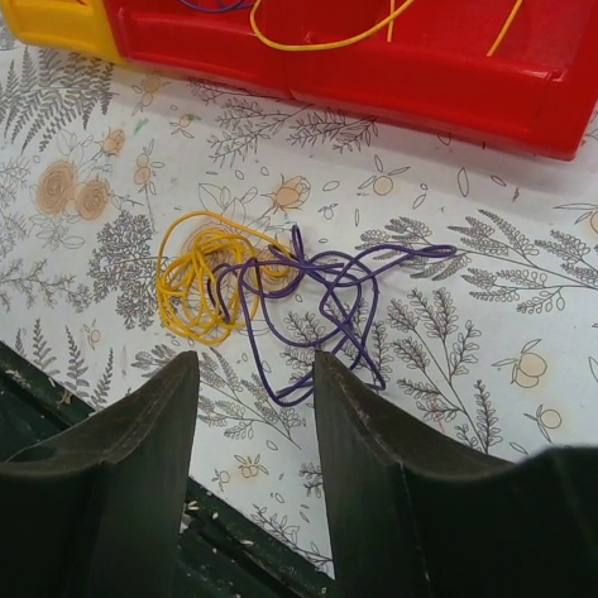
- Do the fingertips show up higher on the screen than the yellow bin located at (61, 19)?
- No.
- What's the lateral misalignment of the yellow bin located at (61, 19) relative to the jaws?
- 121mm left.
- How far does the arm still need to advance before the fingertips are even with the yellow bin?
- 243mm.
